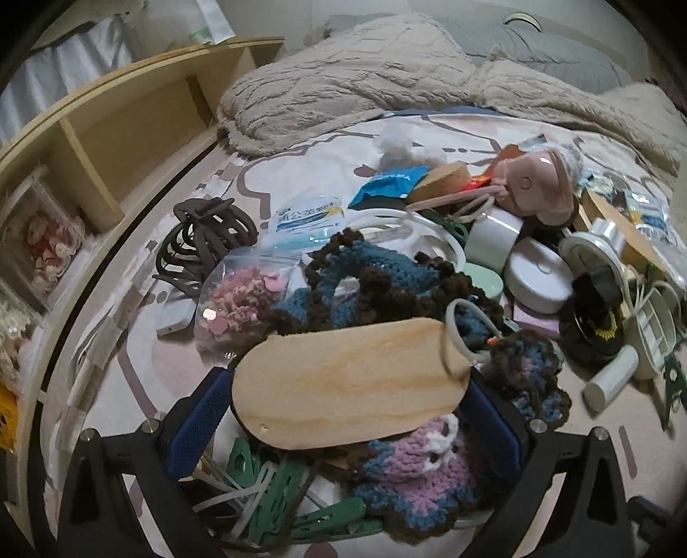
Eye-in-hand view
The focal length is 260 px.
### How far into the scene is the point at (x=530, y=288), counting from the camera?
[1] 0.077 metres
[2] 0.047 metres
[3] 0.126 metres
3

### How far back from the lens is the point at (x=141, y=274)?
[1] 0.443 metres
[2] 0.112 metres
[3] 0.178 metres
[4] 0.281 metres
3

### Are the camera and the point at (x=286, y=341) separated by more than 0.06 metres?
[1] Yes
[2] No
1

